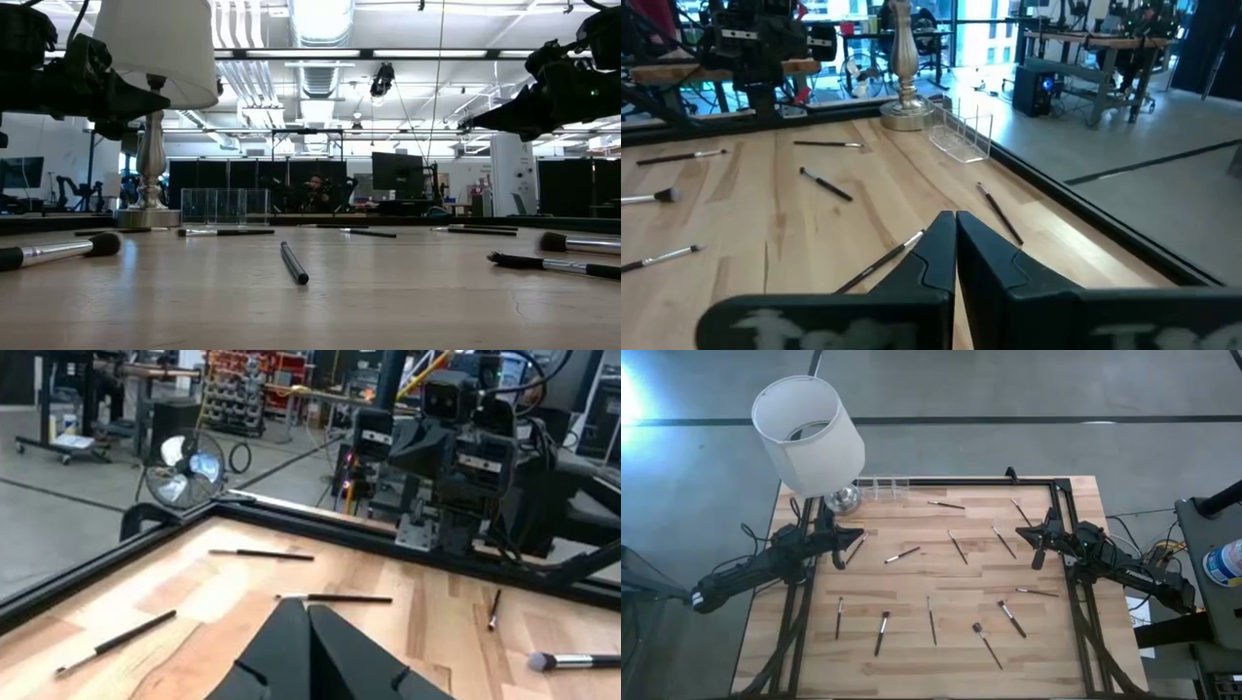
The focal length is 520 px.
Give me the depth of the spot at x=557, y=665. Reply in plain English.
Seen from the camera, the spot at x=557, y=665 lies at a depth of 0.5 meters.
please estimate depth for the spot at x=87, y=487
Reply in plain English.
The camera's distance to the spot at x=87, y=487 comes out to 2.6 meters.
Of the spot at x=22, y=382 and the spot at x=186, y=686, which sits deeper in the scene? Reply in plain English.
Between the spot at x=22, y=382 and the spot at x=186, y=686, the object deeper in the scene is the spot at x=22, y=382.
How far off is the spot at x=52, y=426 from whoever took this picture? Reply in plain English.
As far as I can tell, the spot at x=52, y=426 is 3.3 meters from the camera.
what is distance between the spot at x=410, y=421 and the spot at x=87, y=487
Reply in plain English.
Taking depth into account, the spot at x=410, y=421 and the spot at x=87, y=487 are 2.4 meters apart.
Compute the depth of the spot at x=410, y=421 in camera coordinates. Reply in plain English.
The z-distance from the camera to the spot at x=410, y=421 is 0.6 meters.
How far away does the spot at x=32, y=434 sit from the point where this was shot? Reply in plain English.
The camera's distance to the spot at x=32, y=434 comes out to 3.2 meters.
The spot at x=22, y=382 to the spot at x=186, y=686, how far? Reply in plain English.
The spot at x=186, y=686 lies at a distance from the spot at x=22, y=382 of about 4.3 meters.
